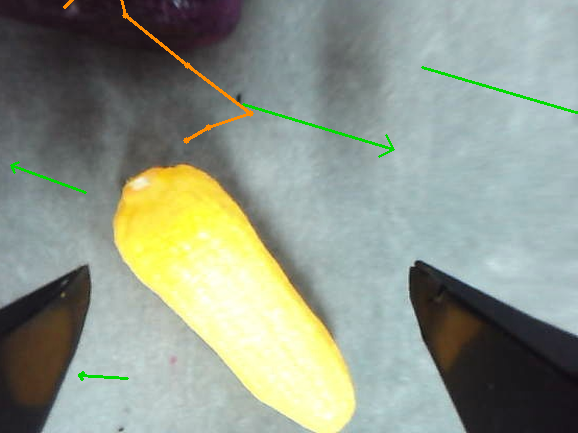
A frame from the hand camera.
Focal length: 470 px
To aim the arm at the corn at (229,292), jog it 0.8 centimeters left and 1.7 centimeters down.
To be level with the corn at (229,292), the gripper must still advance 1.9 centimeters.
